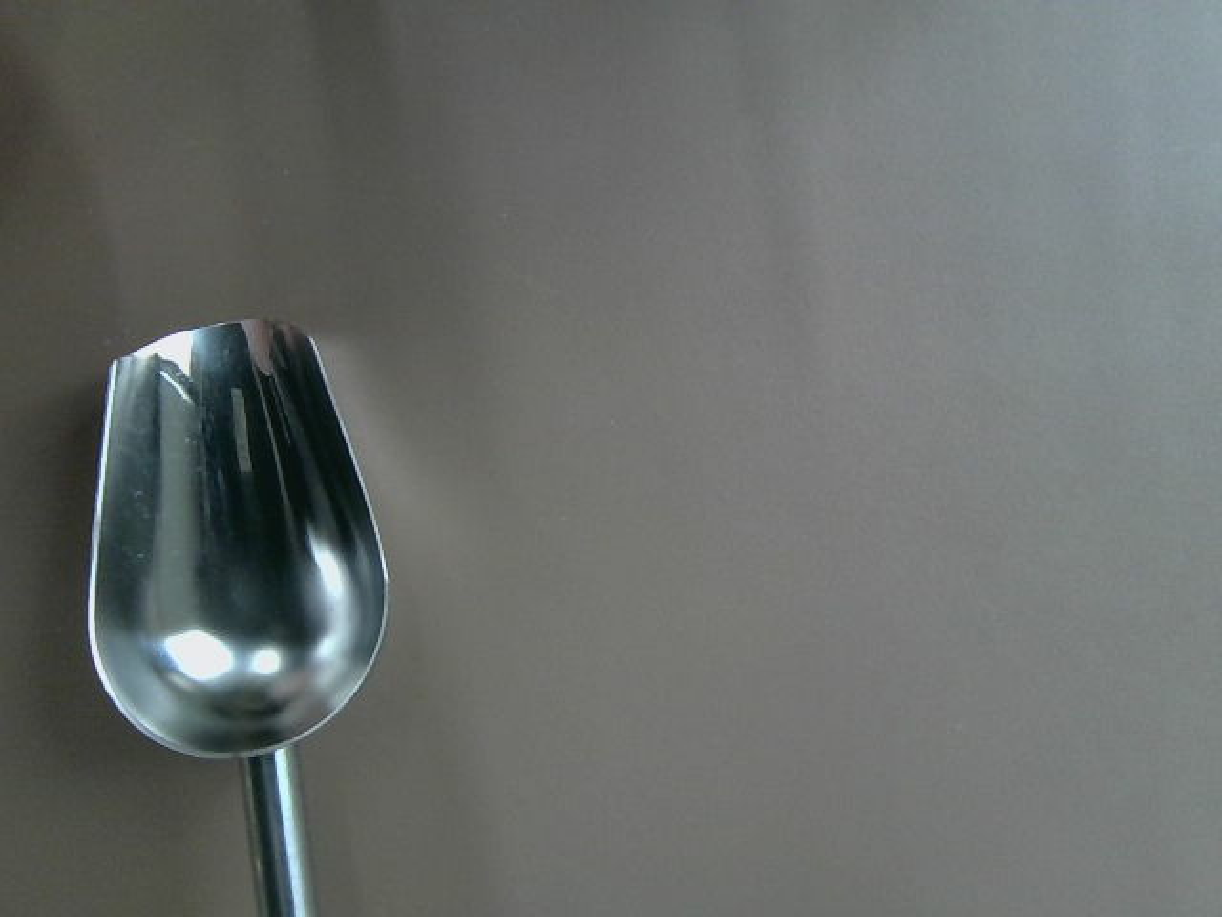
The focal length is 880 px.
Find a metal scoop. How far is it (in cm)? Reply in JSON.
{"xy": [239, 577], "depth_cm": 30.1}
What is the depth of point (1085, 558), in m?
0.339
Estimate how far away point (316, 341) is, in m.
0.321
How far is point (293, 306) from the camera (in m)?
0.320
